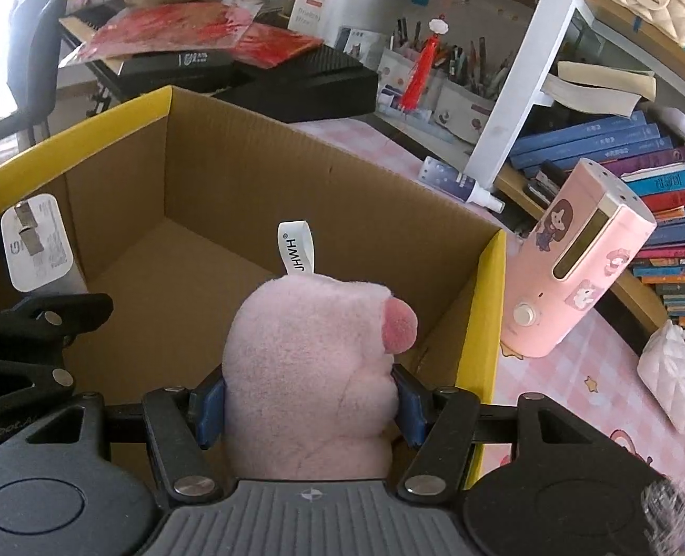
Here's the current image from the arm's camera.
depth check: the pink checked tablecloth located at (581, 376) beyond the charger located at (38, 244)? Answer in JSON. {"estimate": true}
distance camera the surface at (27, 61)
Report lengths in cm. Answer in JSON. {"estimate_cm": 76.9}
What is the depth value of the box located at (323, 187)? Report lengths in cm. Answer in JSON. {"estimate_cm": 23.1}
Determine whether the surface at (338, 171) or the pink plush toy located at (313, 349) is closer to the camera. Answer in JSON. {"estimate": "pink plush toy located at (313, 349)"}
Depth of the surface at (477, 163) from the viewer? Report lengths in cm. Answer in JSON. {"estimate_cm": 47.2}
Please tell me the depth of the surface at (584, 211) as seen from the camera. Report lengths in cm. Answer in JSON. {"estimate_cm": 23.4}
